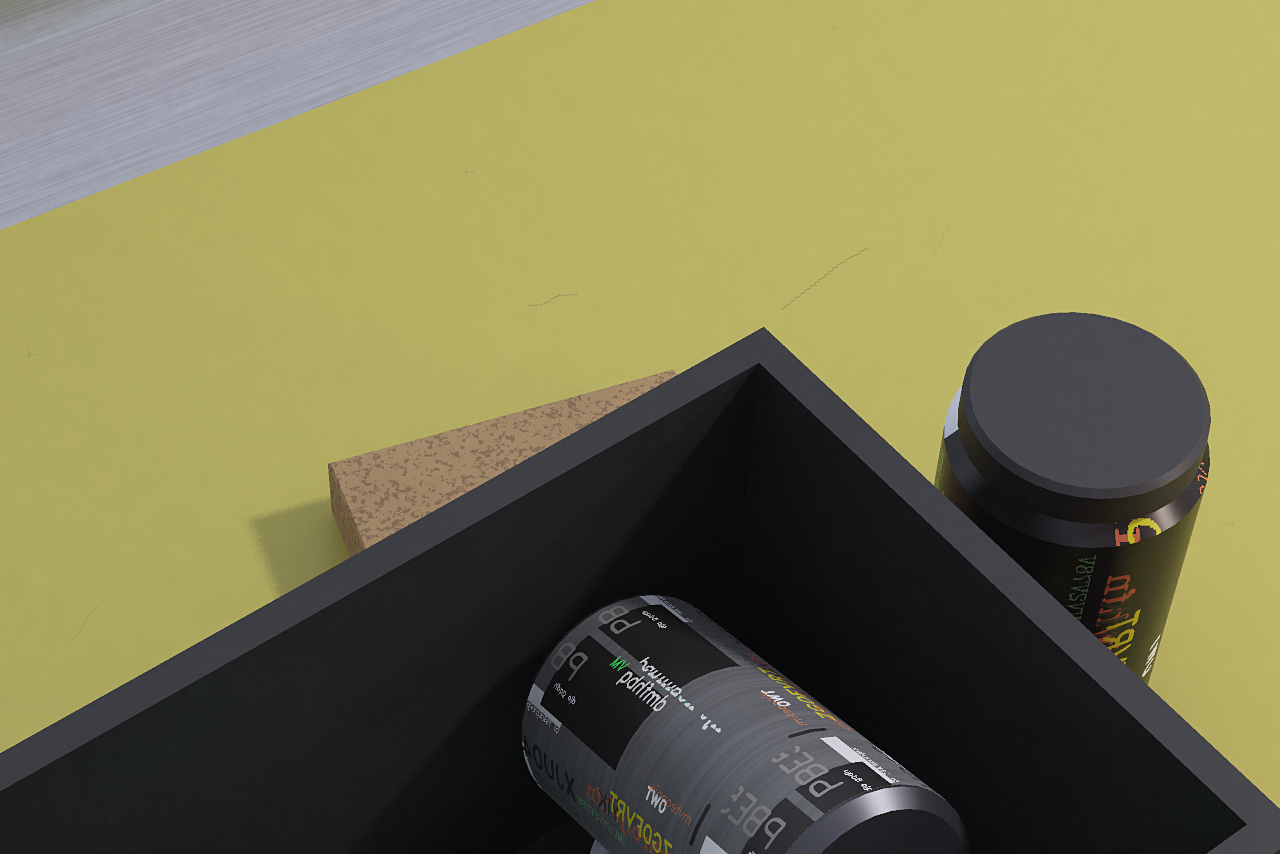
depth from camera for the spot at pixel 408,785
77.2cm
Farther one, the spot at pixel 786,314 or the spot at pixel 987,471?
the spot at pixel 786,314
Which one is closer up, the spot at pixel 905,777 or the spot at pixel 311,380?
the spot at pixel 905,777
